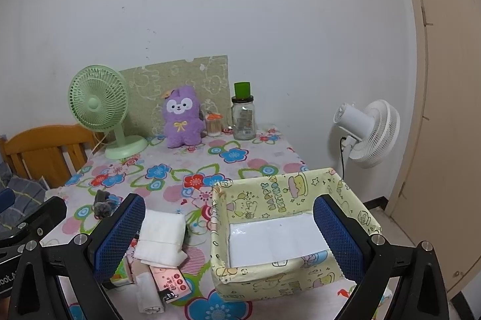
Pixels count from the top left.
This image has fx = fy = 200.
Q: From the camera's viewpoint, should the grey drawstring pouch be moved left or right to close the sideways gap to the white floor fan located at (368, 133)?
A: right
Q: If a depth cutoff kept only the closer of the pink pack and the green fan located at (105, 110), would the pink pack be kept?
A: yes
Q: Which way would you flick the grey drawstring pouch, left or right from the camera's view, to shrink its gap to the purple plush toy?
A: right
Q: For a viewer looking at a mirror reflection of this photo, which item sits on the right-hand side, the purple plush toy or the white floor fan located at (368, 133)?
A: the purple plush toy
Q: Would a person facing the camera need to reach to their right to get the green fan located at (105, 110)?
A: yes
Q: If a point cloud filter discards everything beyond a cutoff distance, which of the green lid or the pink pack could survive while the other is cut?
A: the pink pack
